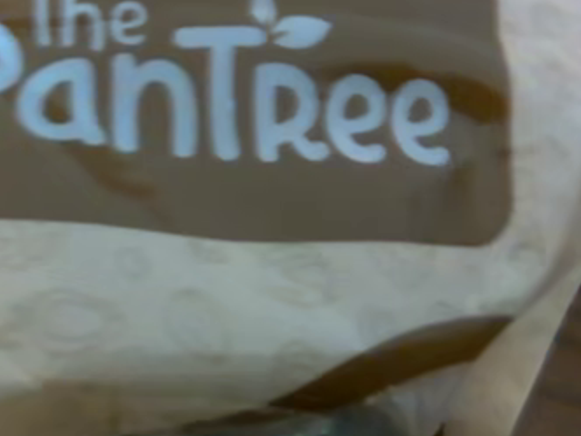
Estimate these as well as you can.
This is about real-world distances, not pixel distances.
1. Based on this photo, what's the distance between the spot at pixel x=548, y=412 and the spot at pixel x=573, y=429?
Around 6 millimetres
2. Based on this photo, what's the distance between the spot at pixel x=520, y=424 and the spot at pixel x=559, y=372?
Around 12 millimetres
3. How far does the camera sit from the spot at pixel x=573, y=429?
Around 110 millimetres
